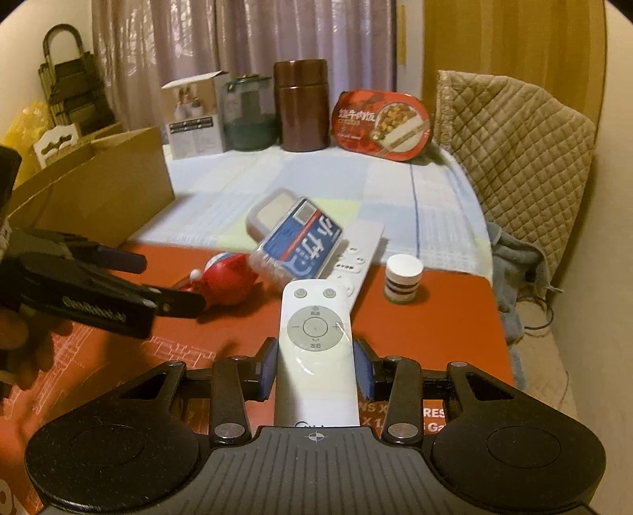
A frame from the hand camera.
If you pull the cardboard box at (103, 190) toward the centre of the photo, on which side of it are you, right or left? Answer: Right
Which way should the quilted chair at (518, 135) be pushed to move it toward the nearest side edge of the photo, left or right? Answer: Right
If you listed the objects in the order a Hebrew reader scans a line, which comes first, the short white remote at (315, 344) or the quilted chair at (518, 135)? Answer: The quilted chair
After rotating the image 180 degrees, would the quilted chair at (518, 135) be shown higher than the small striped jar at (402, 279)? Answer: No
